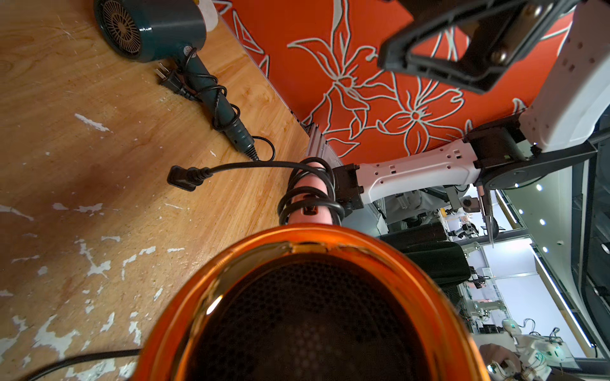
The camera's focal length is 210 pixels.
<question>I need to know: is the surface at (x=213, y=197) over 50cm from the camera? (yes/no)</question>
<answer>No</answer>
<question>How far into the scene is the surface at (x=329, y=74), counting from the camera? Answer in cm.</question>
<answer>60.0cm from the camera.</answer>
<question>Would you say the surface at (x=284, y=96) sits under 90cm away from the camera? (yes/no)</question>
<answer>Yes</answer>
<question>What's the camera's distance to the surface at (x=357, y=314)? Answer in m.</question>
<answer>0.071m or so.</answer>
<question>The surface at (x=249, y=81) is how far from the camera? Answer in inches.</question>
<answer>Its depth is about 19.5in.</answer>
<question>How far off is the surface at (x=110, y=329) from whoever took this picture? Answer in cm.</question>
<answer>Its depth is about 19.5cm.</answer>
